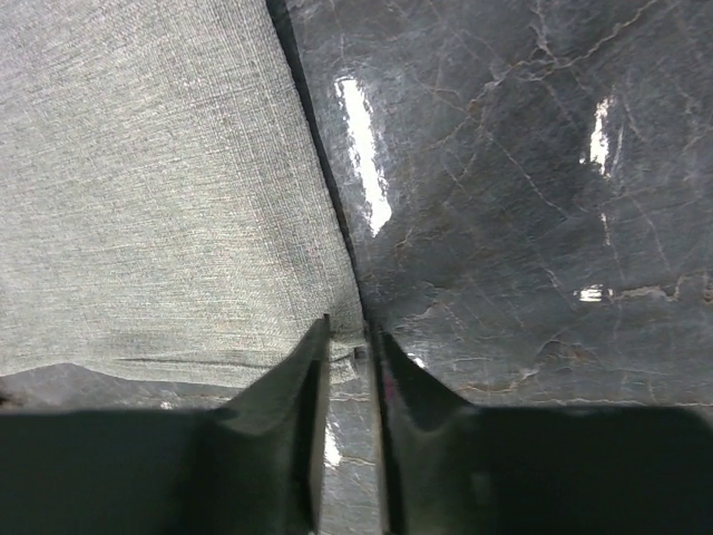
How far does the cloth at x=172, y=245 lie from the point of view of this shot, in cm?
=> 16.7 cm
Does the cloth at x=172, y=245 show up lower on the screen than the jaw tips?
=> no
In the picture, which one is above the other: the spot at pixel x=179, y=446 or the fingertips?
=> the fingertips
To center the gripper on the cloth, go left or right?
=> left
